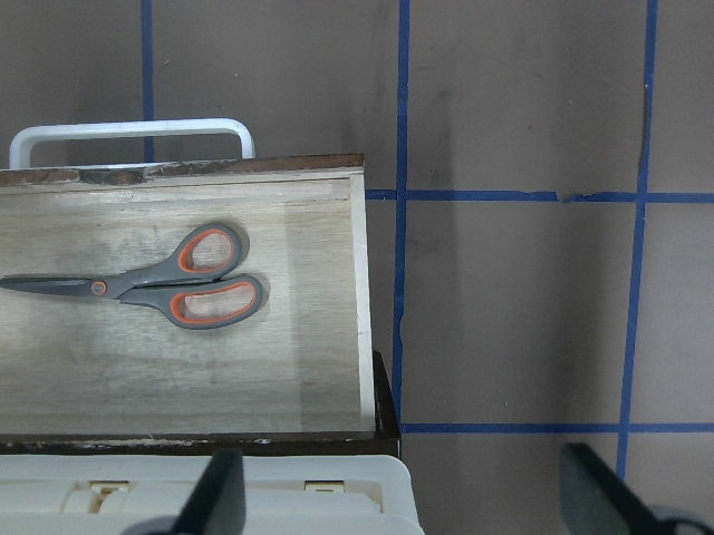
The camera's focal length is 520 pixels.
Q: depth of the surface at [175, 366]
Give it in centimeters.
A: Approximately 39.8 centimetres.
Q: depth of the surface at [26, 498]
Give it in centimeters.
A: Approximately 27.4 centimetres.
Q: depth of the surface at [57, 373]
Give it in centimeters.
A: Approximately 39.7 centimetres.
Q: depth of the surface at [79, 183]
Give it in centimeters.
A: Approximately 32.8 centimetres.
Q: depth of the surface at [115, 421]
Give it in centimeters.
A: Approximately 40.3 centimetres.
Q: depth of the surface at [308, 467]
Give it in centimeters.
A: Approximately 30.1 centimetres.
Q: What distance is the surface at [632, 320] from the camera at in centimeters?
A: It's 52.8 centimetres away.
